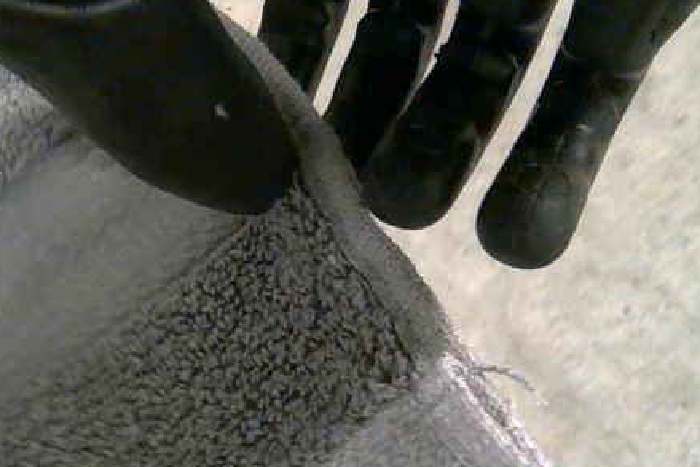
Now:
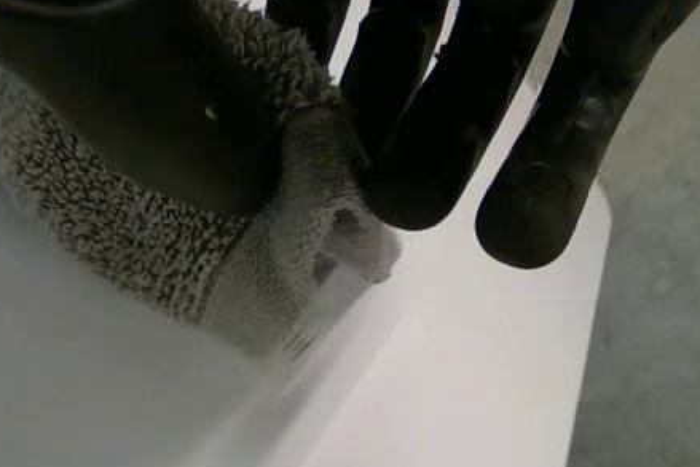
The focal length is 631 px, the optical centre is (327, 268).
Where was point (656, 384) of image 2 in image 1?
out of view
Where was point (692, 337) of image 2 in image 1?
out of view
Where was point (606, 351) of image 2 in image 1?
out of view
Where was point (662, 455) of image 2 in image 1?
out of view
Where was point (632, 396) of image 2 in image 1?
out of view
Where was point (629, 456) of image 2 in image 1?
out of view
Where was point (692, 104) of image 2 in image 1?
out of view
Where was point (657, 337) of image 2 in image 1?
out of view
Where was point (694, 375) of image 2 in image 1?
out of view
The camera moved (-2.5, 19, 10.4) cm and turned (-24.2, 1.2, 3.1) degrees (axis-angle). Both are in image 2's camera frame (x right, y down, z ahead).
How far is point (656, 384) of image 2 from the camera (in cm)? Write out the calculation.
Match in image 1: out of view, so can't triangulate
Depth by eye ≈ 73.4 cm
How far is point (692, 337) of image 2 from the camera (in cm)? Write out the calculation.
Match in image 1: out of view, so can't triangulate
Depth by eye ≈ 68.6 cm
